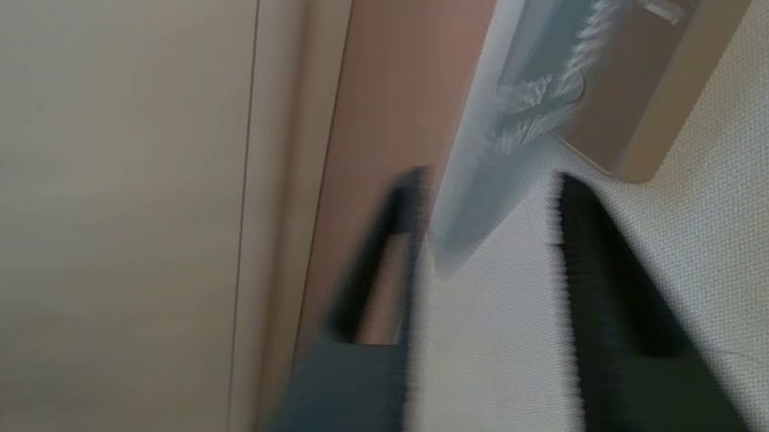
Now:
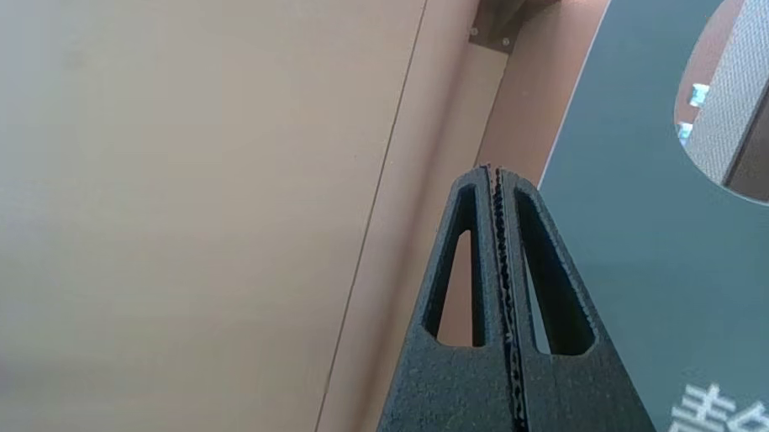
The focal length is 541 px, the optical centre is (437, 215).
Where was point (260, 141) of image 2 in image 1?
out of view
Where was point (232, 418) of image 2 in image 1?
[152, 208]
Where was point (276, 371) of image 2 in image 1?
[187, 156]
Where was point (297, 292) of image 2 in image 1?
[192, 70]
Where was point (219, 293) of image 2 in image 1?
[105, 76]
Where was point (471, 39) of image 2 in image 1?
out of view
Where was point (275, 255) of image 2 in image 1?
[158, 28]
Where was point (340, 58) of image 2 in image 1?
out of view
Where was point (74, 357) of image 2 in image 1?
out of view
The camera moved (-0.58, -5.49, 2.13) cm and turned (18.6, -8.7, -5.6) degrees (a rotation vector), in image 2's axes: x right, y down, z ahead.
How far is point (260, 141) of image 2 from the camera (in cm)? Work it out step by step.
Match in image 1: out of view, so can't triangulate
Depth by eye ≈ 44.2 cm
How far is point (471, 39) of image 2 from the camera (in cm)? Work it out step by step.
Match in image 1: out of view, so can't triangulate
Depth by eye ≈ 51.0 cm
